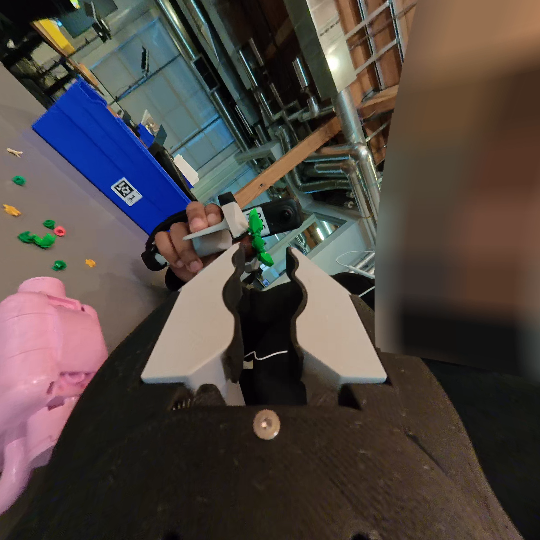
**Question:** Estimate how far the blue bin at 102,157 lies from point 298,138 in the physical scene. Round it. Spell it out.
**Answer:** Four hundred twenty-eight centimetres

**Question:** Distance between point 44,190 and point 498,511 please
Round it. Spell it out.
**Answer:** Thirty-seven centimetres

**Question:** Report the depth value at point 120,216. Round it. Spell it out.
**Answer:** Thirty-nine centimetres

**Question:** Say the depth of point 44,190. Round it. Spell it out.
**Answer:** Twenty-four centimetres

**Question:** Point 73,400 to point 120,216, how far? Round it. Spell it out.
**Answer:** Thirty-nine centimetres

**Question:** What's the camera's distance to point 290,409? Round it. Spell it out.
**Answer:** Five centimetres

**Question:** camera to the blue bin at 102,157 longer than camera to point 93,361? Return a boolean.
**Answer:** True

